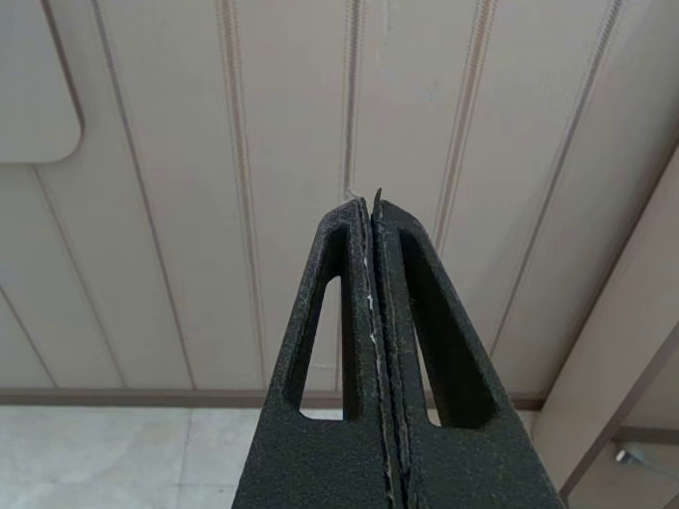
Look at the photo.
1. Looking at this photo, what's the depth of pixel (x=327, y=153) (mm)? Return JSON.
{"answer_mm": 742}
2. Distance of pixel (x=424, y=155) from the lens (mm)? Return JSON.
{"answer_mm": 746}
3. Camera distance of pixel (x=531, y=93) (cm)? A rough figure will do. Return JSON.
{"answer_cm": 69}
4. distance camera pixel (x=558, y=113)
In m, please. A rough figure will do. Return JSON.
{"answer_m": 0.70}
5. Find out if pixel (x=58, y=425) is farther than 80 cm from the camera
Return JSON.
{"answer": true}
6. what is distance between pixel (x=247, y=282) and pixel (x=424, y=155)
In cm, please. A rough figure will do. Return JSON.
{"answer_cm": 32}
